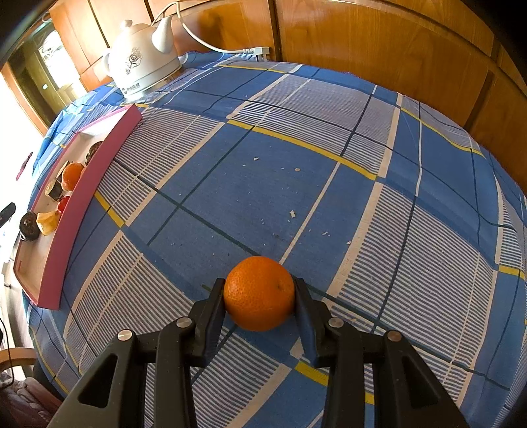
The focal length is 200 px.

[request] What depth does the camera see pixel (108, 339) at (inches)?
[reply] 4.4 inches or so.
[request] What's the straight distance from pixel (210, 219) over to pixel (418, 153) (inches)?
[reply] Approximately 8.8 inches.
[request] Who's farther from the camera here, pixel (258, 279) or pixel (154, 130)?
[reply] Pixel (154, 130), it's more distant.
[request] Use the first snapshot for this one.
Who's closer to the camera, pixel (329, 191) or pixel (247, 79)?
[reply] Pixel (329, 191) is closest.
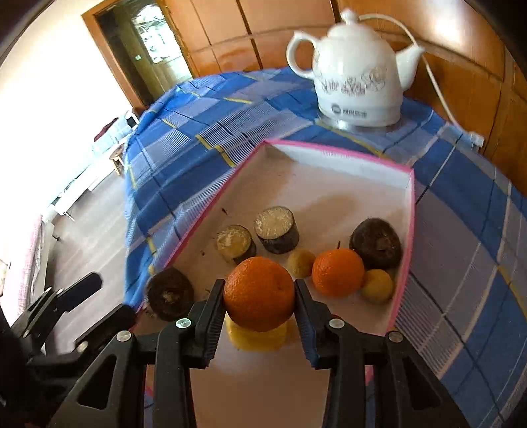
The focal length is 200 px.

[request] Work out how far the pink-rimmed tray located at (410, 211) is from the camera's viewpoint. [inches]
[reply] Around 5.7 inches.
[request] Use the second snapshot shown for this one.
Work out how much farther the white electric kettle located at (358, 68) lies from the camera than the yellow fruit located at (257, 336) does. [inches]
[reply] Estimated 3.1 inches.
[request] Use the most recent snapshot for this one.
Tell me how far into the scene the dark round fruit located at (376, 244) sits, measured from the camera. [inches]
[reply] 5.6 inches from the camera.
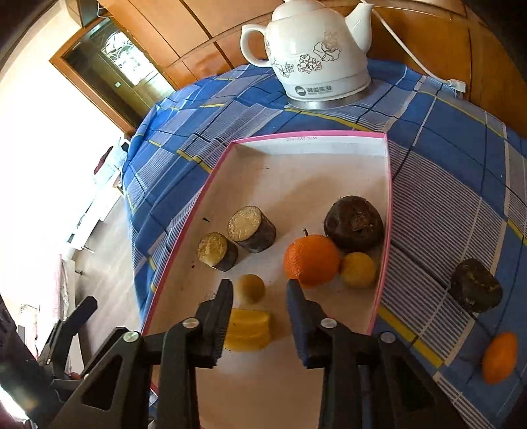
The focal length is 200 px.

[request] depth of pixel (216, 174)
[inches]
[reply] Looks like 9.2 inches.
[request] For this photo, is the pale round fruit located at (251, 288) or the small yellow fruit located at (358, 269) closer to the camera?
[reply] Pretty sure it's the small yellow fruit.
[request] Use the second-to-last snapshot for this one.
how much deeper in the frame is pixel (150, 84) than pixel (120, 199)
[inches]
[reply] Approximately 60.2 inches.
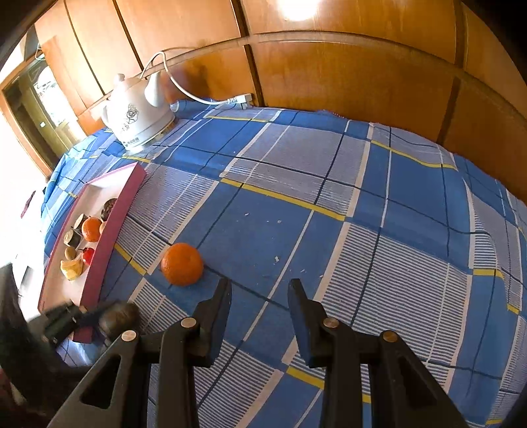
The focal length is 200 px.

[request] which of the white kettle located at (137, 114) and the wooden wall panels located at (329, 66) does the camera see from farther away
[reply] The white kettle is more distant.
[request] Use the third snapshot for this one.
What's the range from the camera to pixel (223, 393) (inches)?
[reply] Around 5.3 inches.
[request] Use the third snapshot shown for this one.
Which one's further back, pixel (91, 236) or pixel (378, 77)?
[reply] Pixel (91, 236).
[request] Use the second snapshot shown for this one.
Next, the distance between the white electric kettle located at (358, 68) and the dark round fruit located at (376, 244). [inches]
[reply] They're about 9.1 inches apart.
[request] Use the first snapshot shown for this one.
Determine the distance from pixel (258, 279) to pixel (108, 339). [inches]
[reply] ~5.5 inches
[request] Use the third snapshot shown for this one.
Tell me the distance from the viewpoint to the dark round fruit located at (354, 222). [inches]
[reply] I'd say 5.2 inches.
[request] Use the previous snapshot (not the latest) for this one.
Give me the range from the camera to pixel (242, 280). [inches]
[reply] About 6.4 inches.
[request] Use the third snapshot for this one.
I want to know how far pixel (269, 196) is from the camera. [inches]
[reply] The camera is 8.3 inches from pixel (269, 196).
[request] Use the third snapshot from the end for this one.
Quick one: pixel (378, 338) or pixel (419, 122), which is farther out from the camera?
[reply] Probably pixel (419, 122).
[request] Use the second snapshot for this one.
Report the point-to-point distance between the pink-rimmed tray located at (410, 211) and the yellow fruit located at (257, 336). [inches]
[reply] Somewhere around 6.4 inches.
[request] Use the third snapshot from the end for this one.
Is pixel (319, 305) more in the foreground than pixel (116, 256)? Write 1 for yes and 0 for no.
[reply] 1
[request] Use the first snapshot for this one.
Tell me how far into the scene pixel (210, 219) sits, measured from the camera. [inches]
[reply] It's 6.0 inches away.
